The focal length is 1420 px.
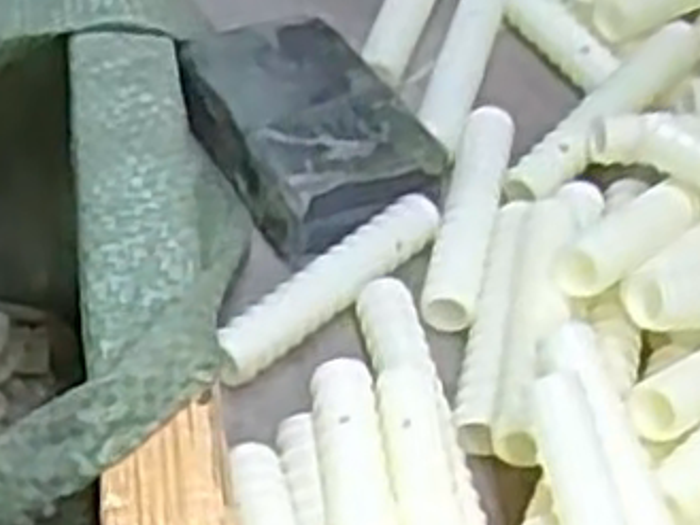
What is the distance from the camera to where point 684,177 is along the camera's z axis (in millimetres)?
389

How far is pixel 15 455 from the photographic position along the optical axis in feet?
1.005

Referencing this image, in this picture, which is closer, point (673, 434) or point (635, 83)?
point (673, 434)

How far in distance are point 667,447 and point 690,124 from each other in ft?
0.361

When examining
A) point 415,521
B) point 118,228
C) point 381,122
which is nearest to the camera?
point 415,521

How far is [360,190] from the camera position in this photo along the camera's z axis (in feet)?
1.250

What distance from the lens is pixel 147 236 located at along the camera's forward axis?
34.6 cm

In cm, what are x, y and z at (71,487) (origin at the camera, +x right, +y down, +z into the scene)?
(-6.0, 4.9, 30.3)

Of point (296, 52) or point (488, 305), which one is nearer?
point (488, 305)

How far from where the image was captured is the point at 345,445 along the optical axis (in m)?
0.318

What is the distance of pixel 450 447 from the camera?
0.319 metres

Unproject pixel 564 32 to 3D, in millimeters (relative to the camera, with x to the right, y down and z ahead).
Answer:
(67, -72, 452)

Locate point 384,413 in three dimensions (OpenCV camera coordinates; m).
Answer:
(0.008, 0.034, 0.323)

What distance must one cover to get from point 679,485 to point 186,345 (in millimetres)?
115

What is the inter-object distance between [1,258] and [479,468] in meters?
0.482

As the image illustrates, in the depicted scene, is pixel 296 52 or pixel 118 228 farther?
pixel 296 52

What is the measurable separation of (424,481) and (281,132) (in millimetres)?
113

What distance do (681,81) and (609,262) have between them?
0.096 meters

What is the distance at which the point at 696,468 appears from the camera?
32.9cm

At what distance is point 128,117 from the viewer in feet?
1.220

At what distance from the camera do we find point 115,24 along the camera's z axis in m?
0.395

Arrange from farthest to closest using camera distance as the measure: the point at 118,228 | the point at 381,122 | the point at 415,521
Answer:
the point at 381,122 → the point at 118,228 → the point at 415,521

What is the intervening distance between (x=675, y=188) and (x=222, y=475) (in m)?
0.156
